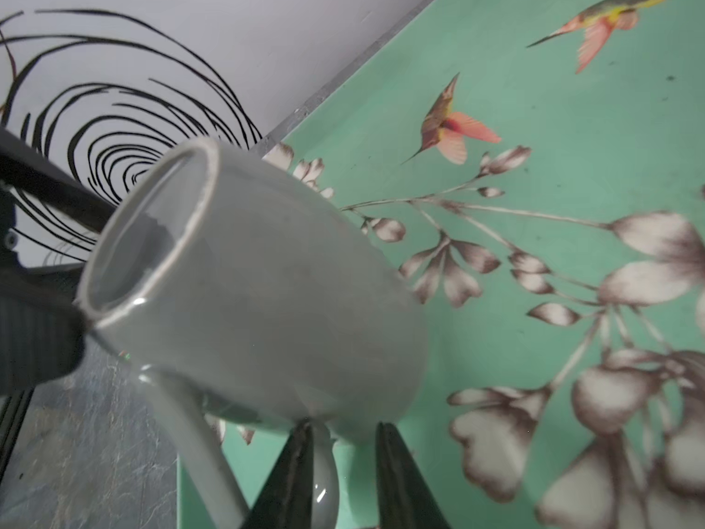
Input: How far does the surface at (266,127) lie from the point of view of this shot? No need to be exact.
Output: Somewhere near 0.38 metres.
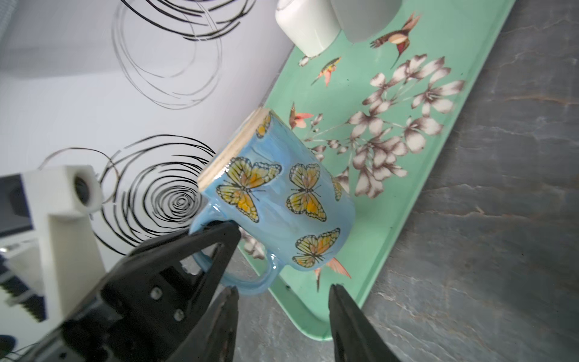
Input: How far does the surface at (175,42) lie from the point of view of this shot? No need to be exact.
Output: Somewhere near 0.40 metres.
